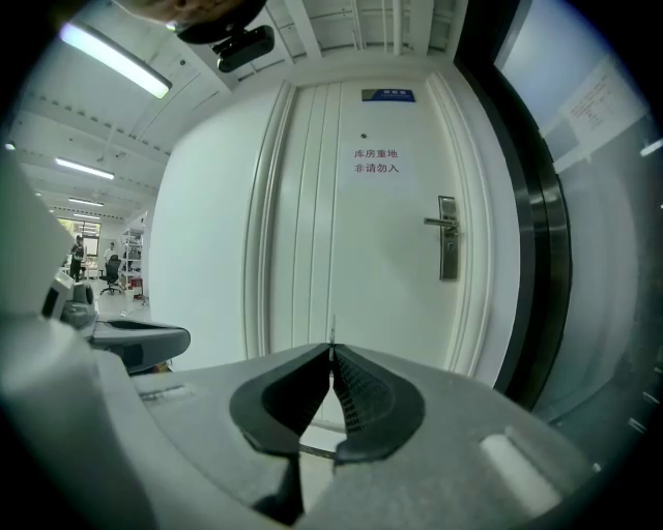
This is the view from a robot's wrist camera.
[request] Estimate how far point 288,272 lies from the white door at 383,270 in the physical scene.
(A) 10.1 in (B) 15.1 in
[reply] B
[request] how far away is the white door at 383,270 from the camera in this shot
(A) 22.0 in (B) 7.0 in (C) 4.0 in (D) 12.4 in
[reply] A
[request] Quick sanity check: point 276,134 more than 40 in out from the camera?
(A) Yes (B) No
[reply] B
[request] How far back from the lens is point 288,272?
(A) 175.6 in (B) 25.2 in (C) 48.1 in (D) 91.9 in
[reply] B
